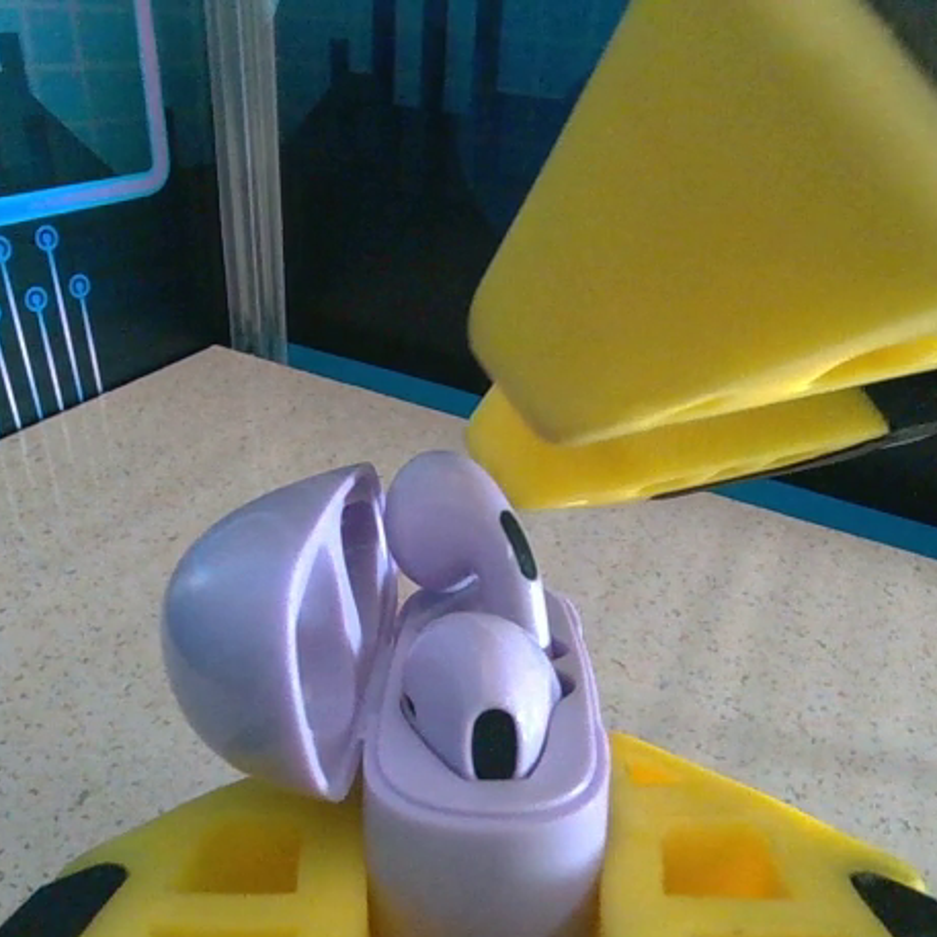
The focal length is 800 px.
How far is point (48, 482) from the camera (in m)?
0.518
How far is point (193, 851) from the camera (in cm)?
6.3
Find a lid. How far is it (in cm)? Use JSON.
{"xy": [279, 603], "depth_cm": 6.0}
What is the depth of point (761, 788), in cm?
35.4
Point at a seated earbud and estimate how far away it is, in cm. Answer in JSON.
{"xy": [480, 685], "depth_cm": 6.4}
